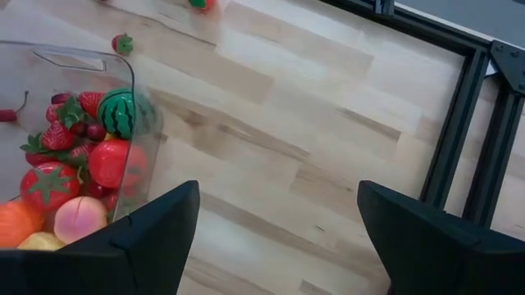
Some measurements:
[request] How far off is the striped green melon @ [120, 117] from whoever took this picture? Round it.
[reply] Around 30 cm.
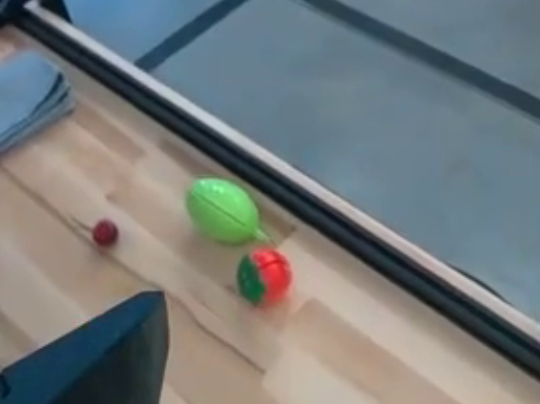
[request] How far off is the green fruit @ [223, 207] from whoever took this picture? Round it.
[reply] Around 53 cm.
